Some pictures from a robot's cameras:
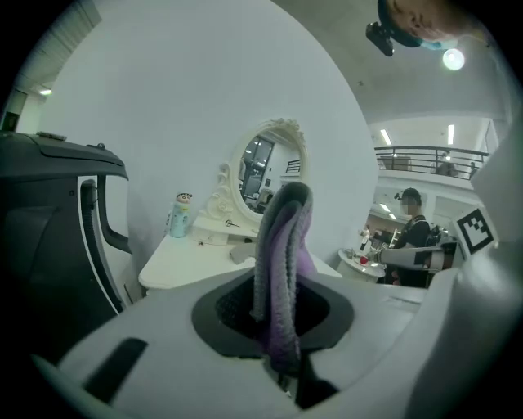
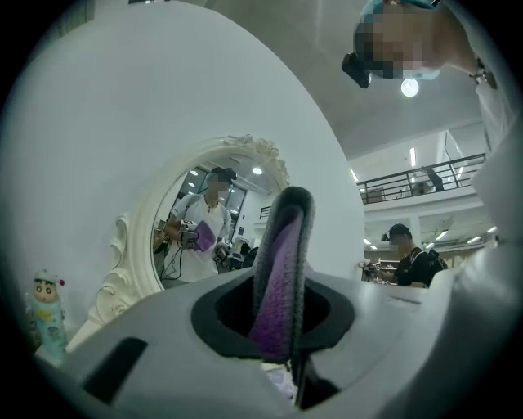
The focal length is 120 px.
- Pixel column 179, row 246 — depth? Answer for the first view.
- 45.4 cm
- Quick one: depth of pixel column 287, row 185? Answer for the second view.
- 50.2 cm
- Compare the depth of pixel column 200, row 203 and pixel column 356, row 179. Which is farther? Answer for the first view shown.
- pixel column 356, row 179
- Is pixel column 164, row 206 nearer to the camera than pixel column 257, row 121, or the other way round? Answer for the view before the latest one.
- pixel column 164, row 206
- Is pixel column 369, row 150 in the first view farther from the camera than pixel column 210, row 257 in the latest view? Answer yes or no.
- yes
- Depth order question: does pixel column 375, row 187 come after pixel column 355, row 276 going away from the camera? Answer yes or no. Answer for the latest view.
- yes
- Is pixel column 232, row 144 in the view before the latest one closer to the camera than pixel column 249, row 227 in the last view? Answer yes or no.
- no
